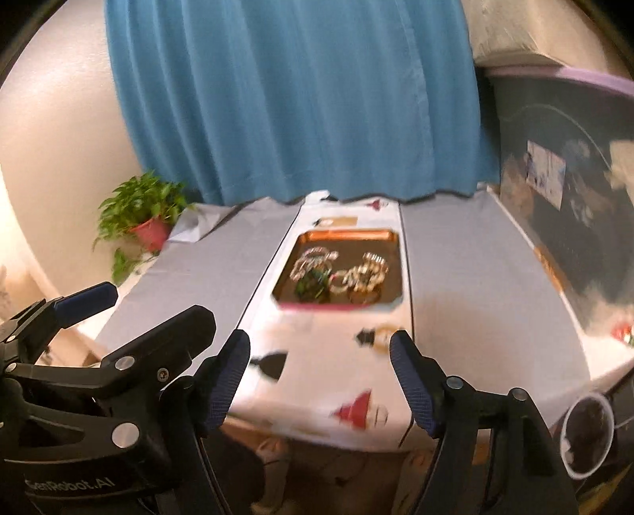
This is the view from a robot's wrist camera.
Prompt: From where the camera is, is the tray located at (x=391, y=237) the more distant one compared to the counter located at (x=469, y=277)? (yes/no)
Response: yes

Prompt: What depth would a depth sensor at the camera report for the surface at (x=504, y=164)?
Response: 54.3 centimeters

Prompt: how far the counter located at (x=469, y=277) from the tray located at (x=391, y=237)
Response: 21.8 centimeters

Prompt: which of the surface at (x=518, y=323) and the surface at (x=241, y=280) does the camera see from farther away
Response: the surface at (x=241, y=280)

